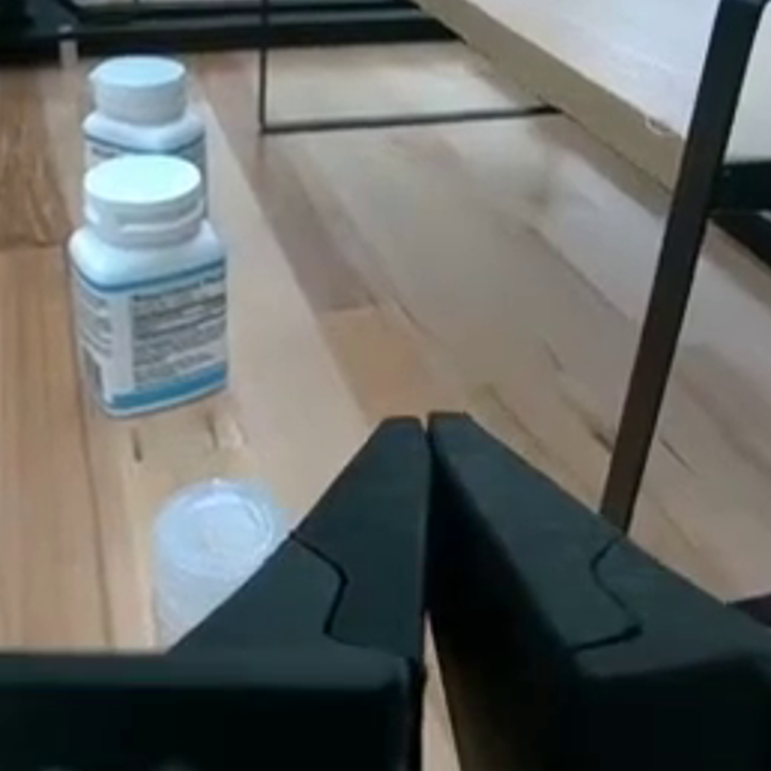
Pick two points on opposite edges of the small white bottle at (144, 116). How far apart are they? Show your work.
Actual span ≈ 4.7 cm
Opposite edges: (88, 116), (195, 116)
Span in the image = 195 − 88 = 107 px
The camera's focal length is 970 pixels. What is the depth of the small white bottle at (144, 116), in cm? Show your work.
Distance = focal length × actual span ÷ span in the image = 970 × 4.7 ÷ 107 = 42.6 cm
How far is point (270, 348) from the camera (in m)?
0.387
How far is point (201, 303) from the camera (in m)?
0.338
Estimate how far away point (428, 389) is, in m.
0.368
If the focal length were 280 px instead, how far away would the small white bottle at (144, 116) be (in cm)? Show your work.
Distance = focal length × actual span ÷ span in the image = 280 × 4.7 ÷ 107 = 12.3 cm
